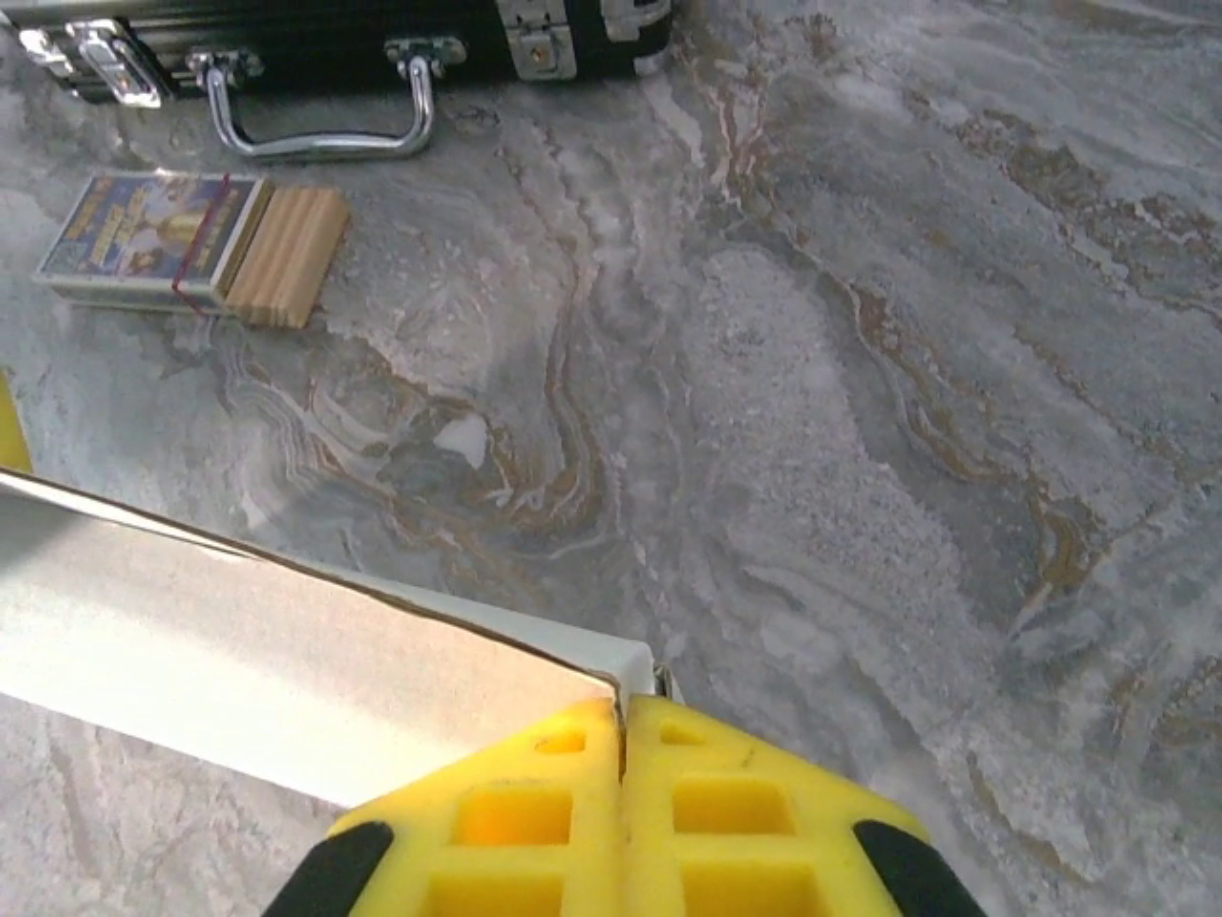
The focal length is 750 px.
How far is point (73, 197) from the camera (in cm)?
35.1
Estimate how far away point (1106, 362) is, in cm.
24.9
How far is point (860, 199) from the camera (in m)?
0.289
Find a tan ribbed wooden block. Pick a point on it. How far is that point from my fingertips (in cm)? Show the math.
Where the fingertips would meet: at (622, 741), depth ≈ 9.3 cm
Tan ribbed wooden block: at (281, 272), depth ≈ 29.5 cm
Forward = object depth − fingertip depth = 29.5 − 9.3 = 20.2 cm
Right of the fingertips ≈ -13.3 cm
Down from the fingertips ≈ -11.0 cm
Total distance = √(forward² + right² + down²) = √(20.2² + (-13.3)² + (-11.0)²) = 26.6 cm
